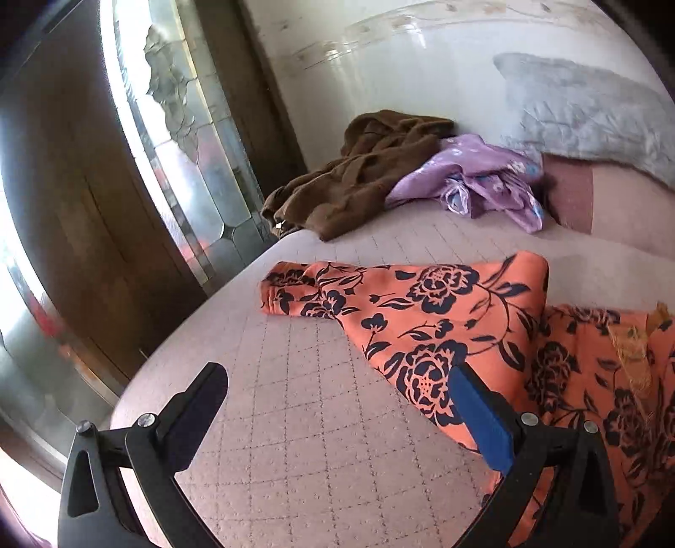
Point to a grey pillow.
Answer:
(590, 114)

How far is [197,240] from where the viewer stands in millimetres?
682

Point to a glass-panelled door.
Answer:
(168, 147)

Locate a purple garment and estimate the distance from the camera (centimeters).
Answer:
(477, 176), 34.0 centimeters

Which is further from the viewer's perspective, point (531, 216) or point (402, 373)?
point (531, 216)

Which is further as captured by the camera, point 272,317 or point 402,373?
point 272,317

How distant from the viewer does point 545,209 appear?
376mm

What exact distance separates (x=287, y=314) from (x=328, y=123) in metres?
0.846

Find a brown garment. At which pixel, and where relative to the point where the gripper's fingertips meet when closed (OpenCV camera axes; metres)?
[358,168], offset (0.045, -0.275, 0.346)

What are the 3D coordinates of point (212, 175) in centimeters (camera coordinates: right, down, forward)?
(-37.6, -34.8, 67.6)

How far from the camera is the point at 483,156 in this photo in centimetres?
33.0

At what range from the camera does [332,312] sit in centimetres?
26.7

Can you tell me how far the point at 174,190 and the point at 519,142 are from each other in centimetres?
81.2

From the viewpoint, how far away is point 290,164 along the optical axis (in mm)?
881

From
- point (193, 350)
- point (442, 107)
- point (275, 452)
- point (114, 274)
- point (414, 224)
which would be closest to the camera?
point (275, 452)

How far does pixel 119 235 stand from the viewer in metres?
0.481

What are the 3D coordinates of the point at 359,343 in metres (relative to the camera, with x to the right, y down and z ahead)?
(0.020, 0.046, 0.221)

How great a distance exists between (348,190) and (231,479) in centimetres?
47.2

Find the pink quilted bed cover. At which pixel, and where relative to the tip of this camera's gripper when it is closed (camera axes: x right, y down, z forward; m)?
(316,442), offset (-0.014, 0.079, 0.039)

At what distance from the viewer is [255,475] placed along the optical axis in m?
0.152

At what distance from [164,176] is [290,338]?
2.064 ft

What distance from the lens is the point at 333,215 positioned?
0.451 meters
